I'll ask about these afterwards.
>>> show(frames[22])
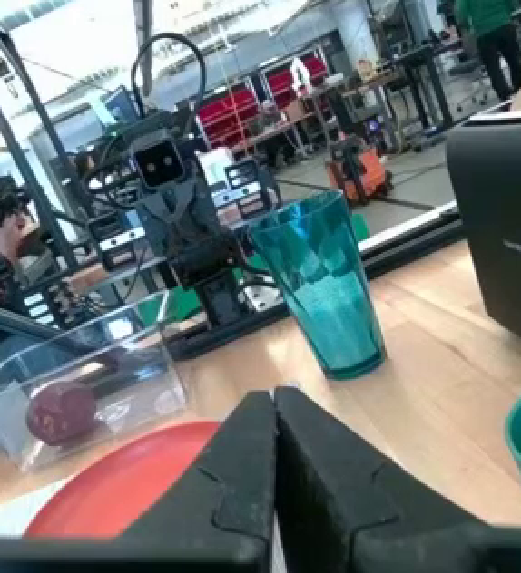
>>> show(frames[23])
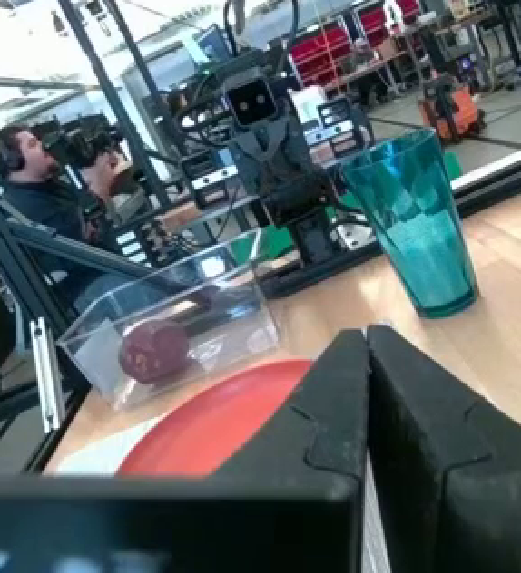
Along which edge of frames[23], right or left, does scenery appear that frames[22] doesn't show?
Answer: Left.
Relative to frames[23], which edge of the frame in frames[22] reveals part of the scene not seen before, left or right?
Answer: Right.
